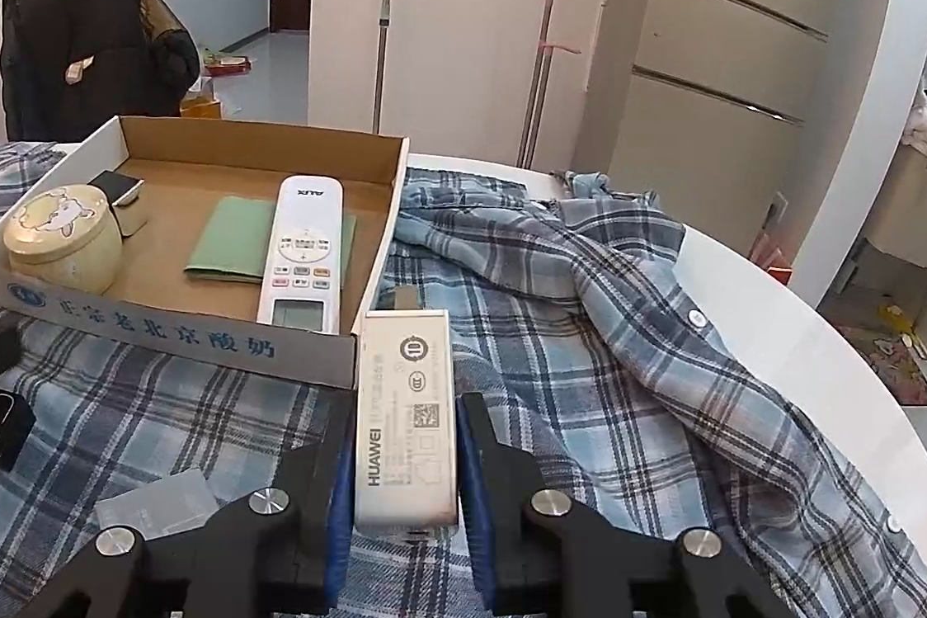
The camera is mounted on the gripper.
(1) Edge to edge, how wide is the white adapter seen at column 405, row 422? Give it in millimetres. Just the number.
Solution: 20
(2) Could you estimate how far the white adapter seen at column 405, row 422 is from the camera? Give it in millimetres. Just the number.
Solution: 100
